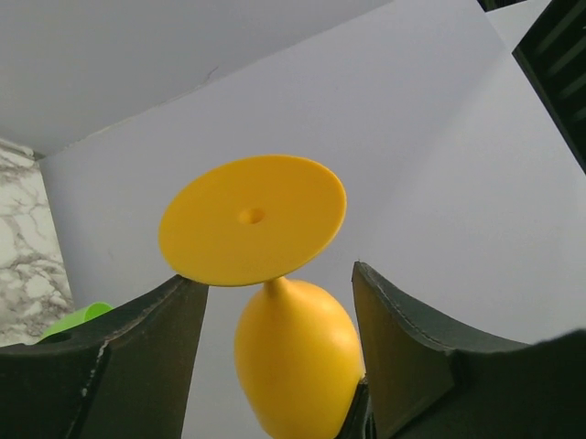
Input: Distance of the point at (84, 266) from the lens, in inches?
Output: 28.5
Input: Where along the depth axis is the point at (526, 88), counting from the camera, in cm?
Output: 63.1
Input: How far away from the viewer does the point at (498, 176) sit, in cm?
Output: 61.9
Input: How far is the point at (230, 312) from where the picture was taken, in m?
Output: 0.677
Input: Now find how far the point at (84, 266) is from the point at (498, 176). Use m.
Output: 0.807
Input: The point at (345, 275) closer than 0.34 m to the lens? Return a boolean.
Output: false
